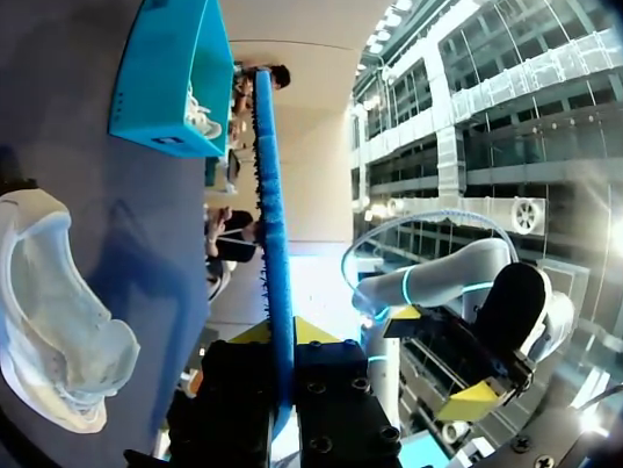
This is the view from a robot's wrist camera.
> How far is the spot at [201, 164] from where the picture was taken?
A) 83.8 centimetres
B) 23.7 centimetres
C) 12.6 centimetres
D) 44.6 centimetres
A
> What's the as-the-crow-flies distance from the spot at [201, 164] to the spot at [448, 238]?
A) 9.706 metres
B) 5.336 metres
B
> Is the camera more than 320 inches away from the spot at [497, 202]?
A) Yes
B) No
B
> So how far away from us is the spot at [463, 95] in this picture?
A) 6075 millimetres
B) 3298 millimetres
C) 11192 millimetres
B
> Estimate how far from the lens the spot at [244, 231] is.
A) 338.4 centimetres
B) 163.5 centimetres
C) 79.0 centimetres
B
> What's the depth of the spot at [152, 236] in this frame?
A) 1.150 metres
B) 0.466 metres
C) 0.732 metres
B
